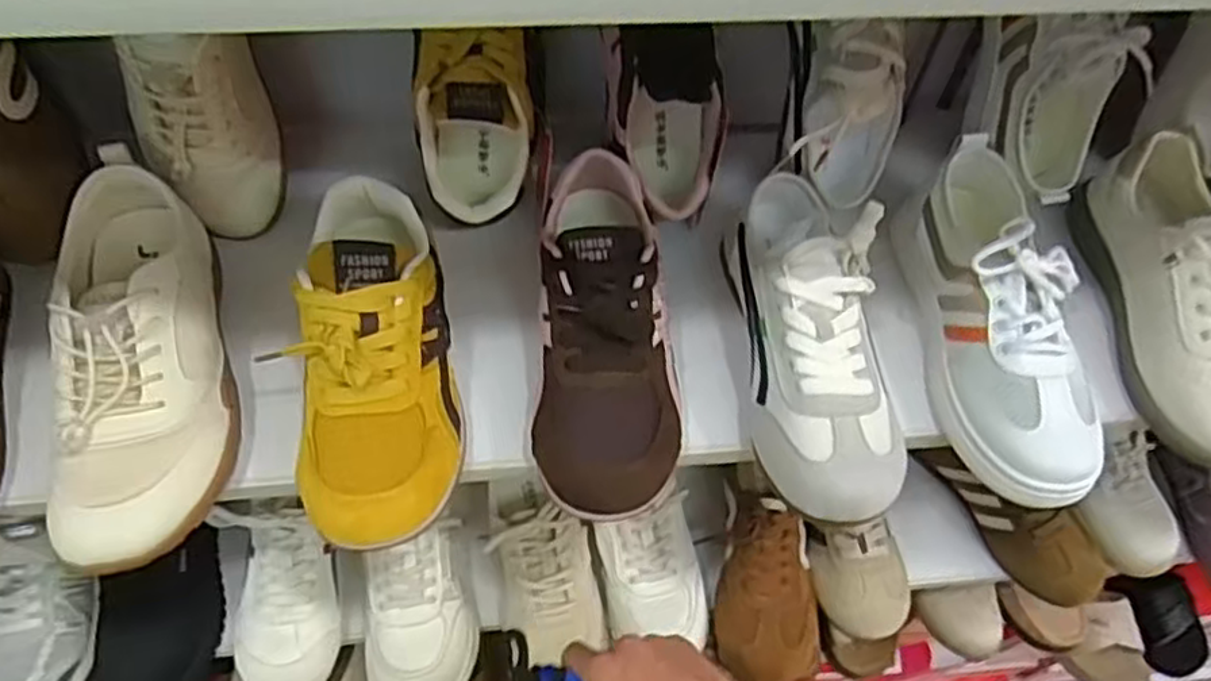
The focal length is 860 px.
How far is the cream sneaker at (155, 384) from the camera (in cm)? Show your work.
Edges: (118, 143), (113, 574)
Actual span across the view: about 25.1 cm
Span in the image = sqrt((118 - 113)^2 + (574 - 143)^2) = 431 px
Distance from the camera = focal length * actual span / span in the image = 860 * 25.1 / 431 = 50.1 cm
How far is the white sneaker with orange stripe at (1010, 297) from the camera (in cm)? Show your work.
Edges: (960, 136), (1045, 509)
Actual span across the view: about 24.8 cm
Span in the image = sqrt((1045 - 960)^2 + (509 - 136)^2) = 383 px
Distance from the camera = focal length * actual span / span in the image = 860 * 24.8 / 383 = 55.7 cm
